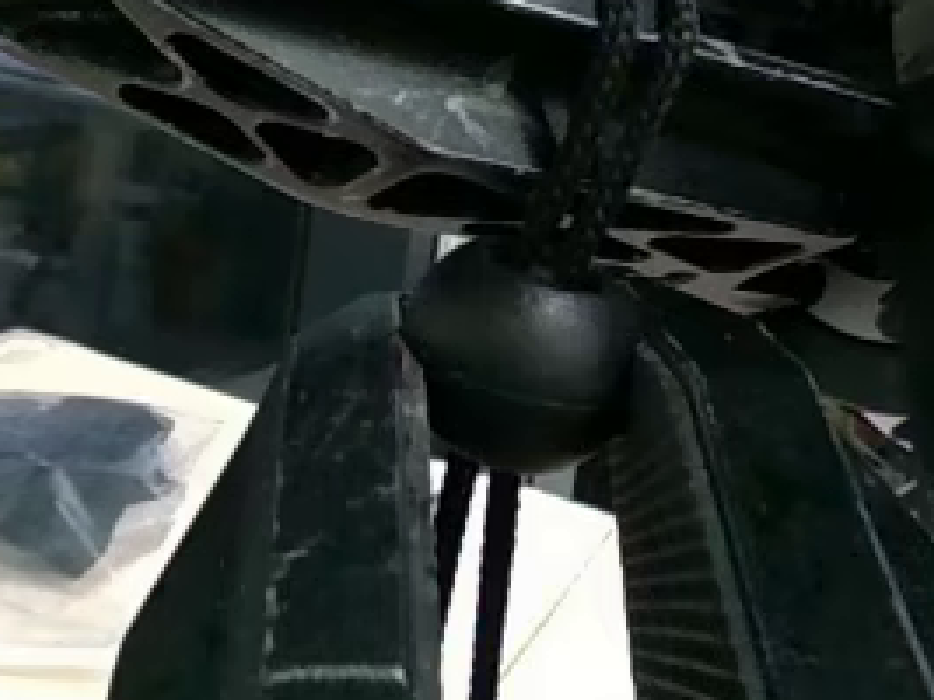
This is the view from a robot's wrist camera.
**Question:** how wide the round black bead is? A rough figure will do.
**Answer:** It measures about 15 millimetres.

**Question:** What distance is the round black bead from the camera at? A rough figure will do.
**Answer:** The camera is 88 millimetres from the round black bead.

